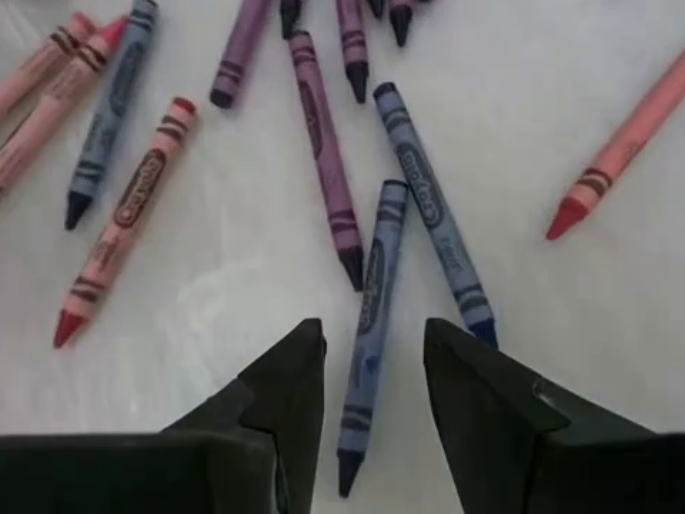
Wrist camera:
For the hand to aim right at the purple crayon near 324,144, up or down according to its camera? Up.
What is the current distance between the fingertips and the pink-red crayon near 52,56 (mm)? 158 mm in a straight line.
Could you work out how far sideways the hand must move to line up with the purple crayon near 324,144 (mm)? That's 12 mm to the left.
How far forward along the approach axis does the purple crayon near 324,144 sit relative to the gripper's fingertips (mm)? Around 46 mm to go.
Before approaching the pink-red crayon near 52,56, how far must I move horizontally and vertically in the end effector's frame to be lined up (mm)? It's 113 mm to the left and 69 mm up.
